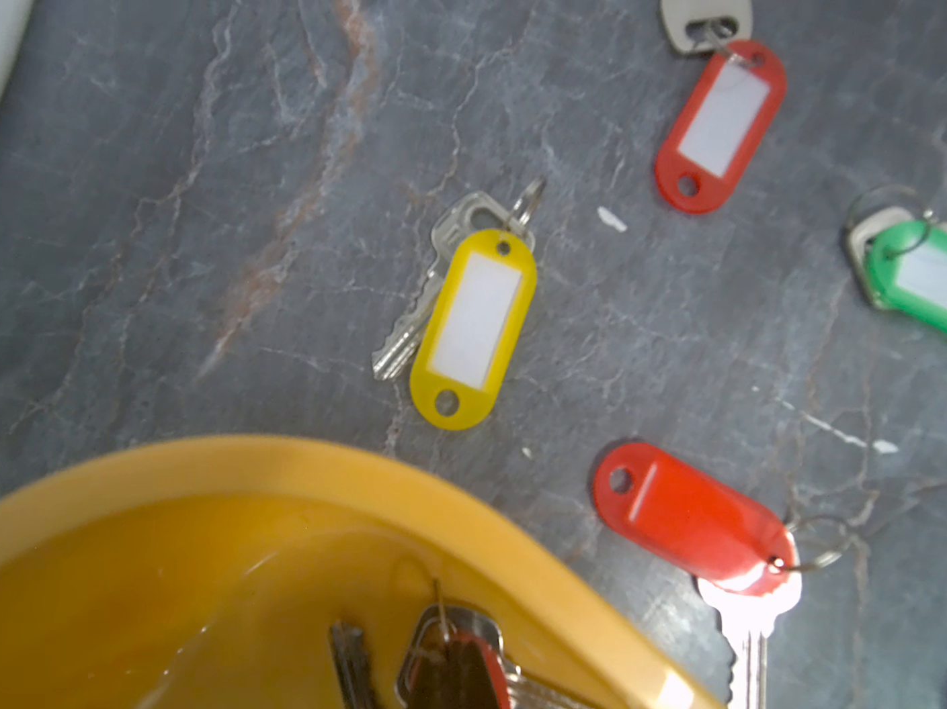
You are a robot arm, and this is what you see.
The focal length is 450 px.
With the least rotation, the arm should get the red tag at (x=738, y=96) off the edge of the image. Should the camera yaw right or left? Left
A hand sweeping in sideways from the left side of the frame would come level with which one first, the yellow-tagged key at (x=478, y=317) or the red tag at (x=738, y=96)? The yellow-tagged key
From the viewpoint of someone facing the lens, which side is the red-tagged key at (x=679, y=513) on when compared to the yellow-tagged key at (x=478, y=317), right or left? Left
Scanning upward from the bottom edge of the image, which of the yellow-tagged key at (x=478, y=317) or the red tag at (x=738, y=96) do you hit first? The yellow-tagged key
